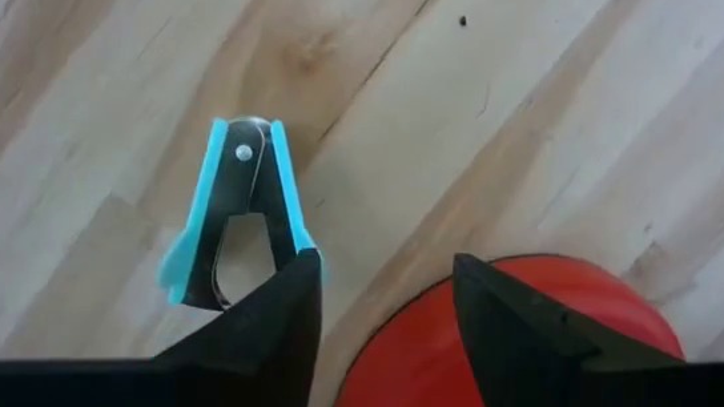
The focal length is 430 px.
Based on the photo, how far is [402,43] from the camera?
13.0 cm

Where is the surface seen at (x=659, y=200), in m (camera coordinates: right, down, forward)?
(0.124, -0.001, 0.181)

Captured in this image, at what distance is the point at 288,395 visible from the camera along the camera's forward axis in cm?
7.3

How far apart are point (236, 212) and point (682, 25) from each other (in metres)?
0.168

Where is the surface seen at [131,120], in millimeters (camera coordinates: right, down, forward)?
(-64, -23, 117)

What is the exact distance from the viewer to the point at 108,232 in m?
0.125

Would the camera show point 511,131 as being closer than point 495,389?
No

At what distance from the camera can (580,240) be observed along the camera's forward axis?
0.578 ft

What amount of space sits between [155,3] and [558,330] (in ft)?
0.388

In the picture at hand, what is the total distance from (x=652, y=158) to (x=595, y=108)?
38 mm

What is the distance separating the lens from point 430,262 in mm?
161

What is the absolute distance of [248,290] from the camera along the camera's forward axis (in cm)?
14.3

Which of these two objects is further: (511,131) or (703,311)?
(703,311)

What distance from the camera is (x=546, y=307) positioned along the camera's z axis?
0.076 meters

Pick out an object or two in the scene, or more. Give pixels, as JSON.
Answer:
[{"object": "staple remover", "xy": [233, 218]}]

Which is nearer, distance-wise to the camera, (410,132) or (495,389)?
(495,389)

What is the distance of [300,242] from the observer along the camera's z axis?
11.8cm

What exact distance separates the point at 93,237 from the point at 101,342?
3.7cm
